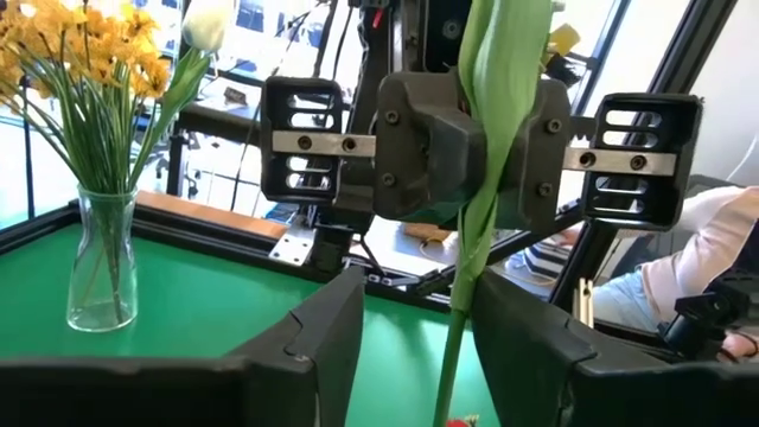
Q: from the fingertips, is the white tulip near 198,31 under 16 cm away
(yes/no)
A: no
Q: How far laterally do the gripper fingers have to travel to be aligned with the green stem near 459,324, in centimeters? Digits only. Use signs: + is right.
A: 1
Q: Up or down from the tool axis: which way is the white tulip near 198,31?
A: up
